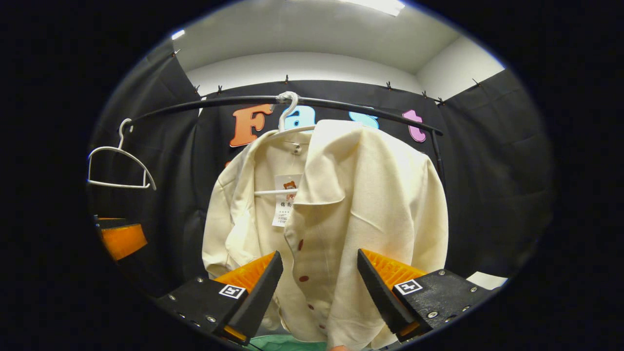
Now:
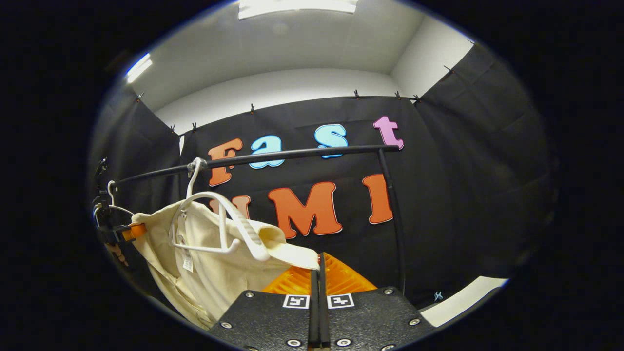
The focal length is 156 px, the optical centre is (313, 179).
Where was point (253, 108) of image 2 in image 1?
[288, 79]
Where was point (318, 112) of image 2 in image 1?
[352, 93]
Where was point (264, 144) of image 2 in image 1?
[297, 112]
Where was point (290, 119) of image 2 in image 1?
[325, 94]
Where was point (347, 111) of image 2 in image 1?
[380, 98]
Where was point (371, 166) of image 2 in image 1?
hidden
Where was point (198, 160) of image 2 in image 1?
[288, 92]
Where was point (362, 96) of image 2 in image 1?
[393, 88]
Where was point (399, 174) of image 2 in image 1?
hidden
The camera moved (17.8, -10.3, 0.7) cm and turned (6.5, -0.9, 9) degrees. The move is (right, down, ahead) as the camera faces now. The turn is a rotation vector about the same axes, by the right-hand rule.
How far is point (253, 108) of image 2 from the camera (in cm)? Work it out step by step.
Match in image 1: (288, 79)
Lens distortion: too large to triangulate
Depth ~ 115.6 cm
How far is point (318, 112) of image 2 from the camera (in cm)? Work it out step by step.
Match in image 1: (352, 93)
Lens distortion: too large to triangulate
Depth ~ 108.7 cm
